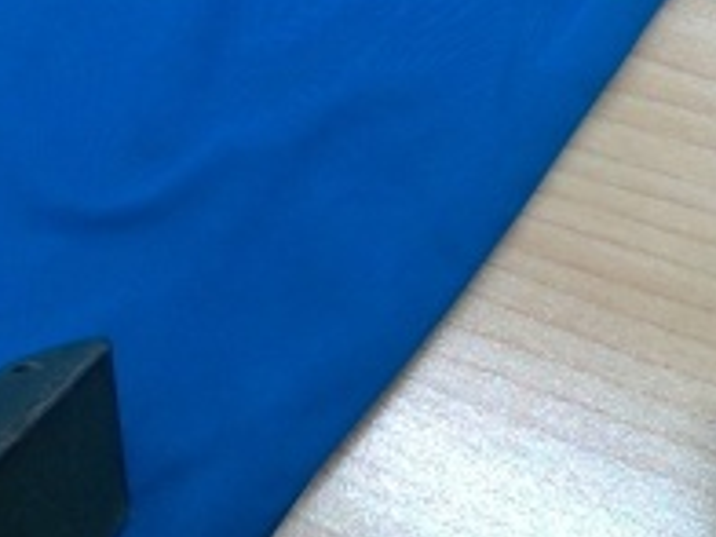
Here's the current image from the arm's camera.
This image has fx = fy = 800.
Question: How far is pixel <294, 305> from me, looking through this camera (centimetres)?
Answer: About 11.5 cm.

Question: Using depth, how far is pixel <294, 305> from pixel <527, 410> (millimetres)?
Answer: About 36 mm.

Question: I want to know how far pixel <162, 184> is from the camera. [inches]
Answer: About 5.0 in.

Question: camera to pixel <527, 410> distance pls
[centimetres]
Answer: About 10.6 cm.

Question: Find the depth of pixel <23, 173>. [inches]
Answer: About 5.1 in.

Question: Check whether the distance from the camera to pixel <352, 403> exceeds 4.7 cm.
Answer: Yep.

